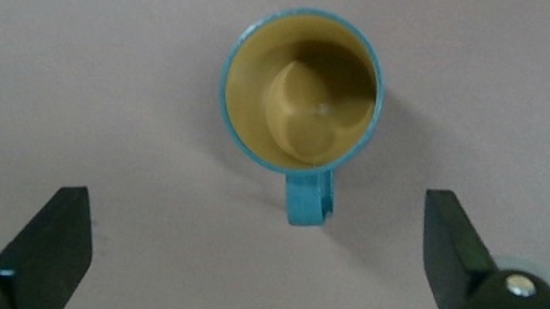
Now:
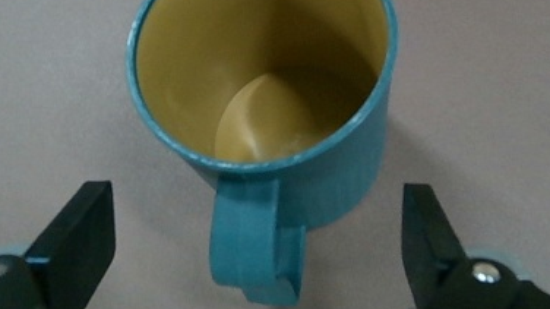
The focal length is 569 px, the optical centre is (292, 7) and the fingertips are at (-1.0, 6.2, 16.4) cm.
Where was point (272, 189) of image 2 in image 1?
[318, 178]
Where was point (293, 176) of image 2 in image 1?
[332, 169]
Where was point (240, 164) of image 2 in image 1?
[299, 172]
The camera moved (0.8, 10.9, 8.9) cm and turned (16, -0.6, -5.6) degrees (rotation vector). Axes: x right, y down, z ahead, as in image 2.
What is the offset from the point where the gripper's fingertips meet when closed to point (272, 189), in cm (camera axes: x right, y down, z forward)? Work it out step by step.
In image 1: (318, 178)
Lens distortion: small
With the camera's turn undone = (318, 178) rotated by (-16, 0.6, 5.6) degrees = (300, 375)
Shift in y = 375 - 189 = 186 px
Pixels from centre = 375 - 7 = 368 px
Depth = (focal length · move down - pixels from centre · move ahead) / shift = (569 · 10.9 - 368 · 8.9) / 186 = (6202.1 - 3275.2) / 186 = 2926.9 / 186 = 15.7 cm
Right of the camera = (x - centre x) · depth / focal length = (272 - 292) · 15.7 / 569 = -0.6 cm
Down from the camera = (y - centre y) · depth / focal length = (189 - 7) · 15.7 / 569 = 5.0 cm
From the fingertips = (right, down, depth) - fingertips = (-0.6, 5.0, 15.7) - (-1.0, 6.2, 16.4) = (0.4, -1.2, -0.7) cm
Between the fingers? maybe
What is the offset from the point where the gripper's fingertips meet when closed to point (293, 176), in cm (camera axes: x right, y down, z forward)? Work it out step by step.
In image 1: (332, 169)
Lens distortion: small
With the camera's turn undone = (332, 169) rotated by (-16, 0.6, 5.6) degrees = (317, 365)
Shift in y = 365 - 176 = 189 px
Pixels from centre = 365 - 7 = 358 px
Depth = (focal length · move down - pixels from centre · move ahead) / shift = (569 · 10.9 - 358 · 8.9) / 189 = (6202.1 - 3186.2) / 189 = 3015.9 / 189 = 16.0 cm
Right of the camera = (x - centre x) · depth / focal length = (293 - 292) · 16.0 / 569 = 0.0 cm
Down from the camera = (y - centre y) · depth / focal length = (176 - 7) · 16.0 / 569 = 4.8 cm
From the fingertips = (right, down, depth) - fingertips = (0.0, 4.8, 16.0) - (-1.0, 6.2, 16.4) = (1.0, -1.4, -0.4) cm
Between the fingers? maybe
